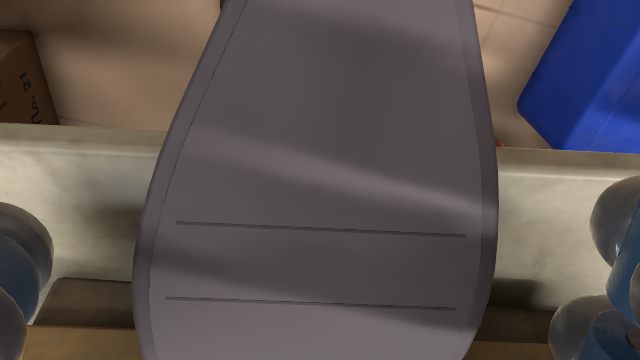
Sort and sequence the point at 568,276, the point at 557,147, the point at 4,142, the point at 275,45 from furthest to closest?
the point at 557,147, the point at 568,276, the point at 4,142, the point at 275,45

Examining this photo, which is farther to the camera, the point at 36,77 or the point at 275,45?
the point at 36,77

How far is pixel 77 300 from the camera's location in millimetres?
154

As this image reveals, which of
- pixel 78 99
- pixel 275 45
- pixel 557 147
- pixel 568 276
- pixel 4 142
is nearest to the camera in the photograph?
pixel 275 45

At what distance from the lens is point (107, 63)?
819 millimetres

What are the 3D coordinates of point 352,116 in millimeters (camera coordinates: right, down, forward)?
(7, -13, 108)

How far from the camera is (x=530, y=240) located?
15.5 cm

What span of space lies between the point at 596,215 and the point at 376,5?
0.061m

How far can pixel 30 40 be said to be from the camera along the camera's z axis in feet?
2.557

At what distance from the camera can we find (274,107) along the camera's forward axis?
10.7cm

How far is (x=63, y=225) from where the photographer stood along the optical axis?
149 millimetres

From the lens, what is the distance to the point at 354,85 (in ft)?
0.351

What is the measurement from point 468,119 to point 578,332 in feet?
0.167

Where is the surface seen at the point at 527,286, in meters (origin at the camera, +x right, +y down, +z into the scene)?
(0.067, 0.034, 0.168)

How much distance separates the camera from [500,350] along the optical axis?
0.146 m

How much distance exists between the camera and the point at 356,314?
0.392 feet

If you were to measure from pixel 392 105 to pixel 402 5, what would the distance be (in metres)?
0.020

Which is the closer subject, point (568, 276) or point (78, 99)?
point (568, 276)

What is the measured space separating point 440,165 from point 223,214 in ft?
0.156

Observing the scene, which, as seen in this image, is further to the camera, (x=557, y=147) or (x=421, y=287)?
(x=557, y=147)

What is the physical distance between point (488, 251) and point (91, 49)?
0.819 m

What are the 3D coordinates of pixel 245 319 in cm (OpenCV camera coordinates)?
(-1.7, 3.2, 11.9)
